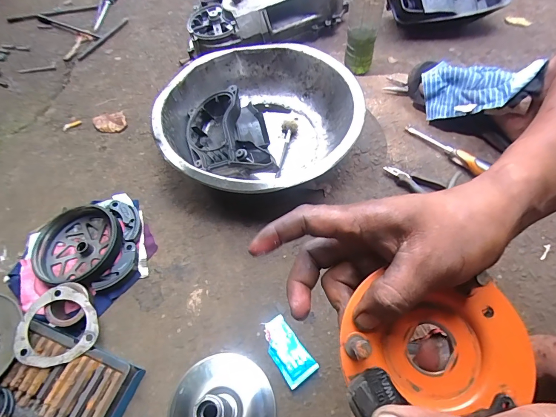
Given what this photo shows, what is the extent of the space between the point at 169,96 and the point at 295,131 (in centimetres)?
24.7

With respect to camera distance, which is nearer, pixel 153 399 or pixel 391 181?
pixel 153 399

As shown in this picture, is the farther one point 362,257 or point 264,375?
point 264,375

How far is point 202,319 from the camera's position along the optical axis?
477 mm

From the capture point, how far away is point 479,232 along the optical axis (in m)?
0.178

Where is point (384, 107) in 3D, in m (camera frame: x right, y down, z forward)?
(0.228, -0.215, 0.697)

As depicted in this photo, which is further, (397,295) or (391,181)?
(391,181)

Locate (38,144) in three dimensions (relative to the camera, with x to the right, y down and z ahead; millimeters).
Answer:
(-522, -140, 713)

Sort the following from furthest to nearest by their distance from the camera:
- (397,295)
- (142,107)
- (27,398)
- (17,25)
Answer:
(17,25)
(142,107)
(27,398)
(397,295)

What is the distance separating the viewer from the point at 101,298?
49.4 centimetres

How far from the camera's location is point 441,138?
63.8 cm

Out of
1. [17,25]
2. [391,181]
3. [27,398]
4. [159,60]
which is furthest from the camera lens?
[17,25]

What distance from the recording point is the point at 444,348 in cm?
20.3

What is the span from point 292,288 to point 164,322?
322 mm

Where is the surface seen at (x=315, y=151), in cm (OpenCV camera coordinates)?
(7.3, -11.1, 63.6)

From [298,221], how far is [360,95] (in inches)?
16.16

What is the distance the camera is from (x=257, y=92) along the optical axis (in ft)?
2.358

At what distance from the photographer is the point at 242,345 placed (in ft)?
1.490

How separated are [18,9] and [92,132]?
2.470ft

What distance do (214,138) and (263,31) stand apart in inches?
12.39

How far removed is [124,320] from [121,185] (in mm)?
260

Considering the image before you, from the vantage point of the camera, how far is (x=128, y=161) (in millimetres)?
658

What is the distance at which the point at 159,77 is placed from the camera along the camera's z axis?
0.826m
